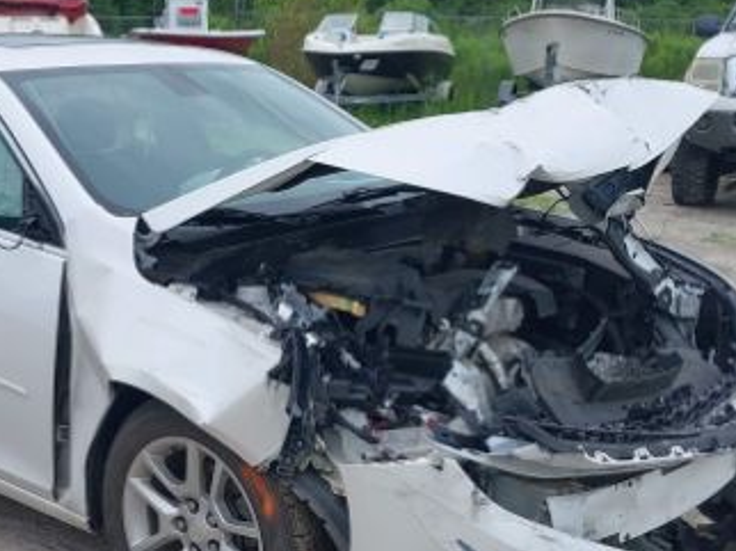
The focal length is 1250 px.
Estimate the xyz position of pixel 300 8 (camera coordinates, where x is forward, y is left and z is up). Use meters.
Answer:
(23.57, 1.27, 4.98)

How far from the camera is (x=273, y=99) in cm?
453

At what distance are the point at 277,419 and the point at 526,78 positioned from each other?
1053 centimetres

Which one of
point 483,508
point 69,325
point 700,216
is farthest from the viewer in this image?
point 700,216

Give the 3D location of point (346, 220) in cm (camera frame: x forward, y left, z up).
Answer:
(366, 6, 16)

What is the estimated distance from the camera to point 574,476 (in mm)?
2993

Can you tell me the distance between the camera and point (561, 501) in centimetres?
297

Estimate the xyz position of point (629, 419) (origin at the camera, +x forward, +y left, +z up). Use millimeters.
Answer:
(3177, -646, -359)

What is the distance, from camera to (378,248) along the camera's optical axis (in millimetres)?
3555

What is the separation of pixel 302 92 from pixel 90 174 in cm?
134

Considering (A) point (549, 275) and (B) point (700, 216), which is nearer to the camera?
(A) point (549, 275)

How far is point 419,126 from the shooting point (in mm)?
3350

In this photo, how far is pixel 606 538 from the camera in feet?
10.0

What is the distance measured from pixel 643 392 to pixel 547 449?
540mm

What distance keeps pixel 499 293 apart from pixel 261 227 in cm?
71

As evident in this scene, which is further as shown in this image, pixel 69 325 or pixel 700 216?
pixel 700 216

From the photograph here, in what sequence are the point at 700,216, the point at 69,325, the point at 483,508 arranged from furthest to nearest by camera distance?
the point at 700,216 > the point at 69,325 > the point at 483,508

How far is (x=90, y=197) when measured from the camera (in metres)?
3.52

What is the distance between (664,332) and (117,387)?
1.58 m

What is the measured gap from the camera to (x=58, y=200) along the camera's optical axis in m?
3.51

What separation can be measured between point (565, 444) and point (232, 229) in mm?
1155

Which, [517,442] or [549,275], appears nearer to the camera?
[517,442]

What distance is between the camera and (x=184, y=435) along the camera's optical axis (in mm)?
3178
